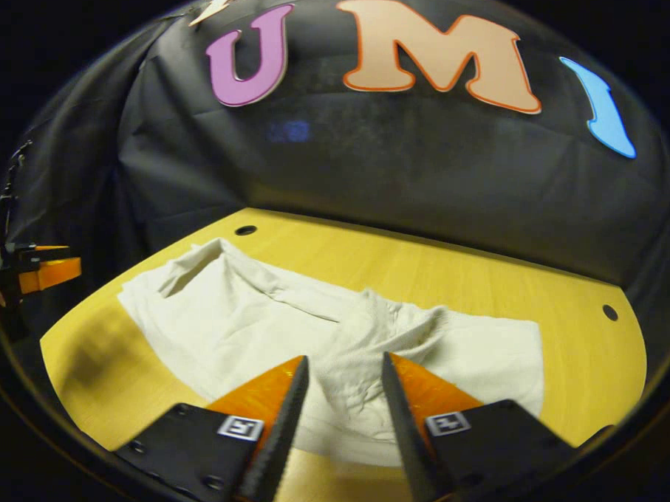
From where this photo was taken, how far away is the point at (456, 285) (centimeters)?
36.3 centimeters
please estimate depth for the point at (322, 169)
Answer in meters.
0.495 meters
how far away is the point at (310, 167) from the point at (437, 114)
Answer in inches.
11.9 inches
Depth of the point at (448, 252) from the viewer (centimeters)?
46.1 centimeters
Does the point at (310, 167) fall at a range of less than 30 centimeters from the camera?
Nope
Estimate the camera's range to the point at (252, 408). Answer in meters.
0.073 meters
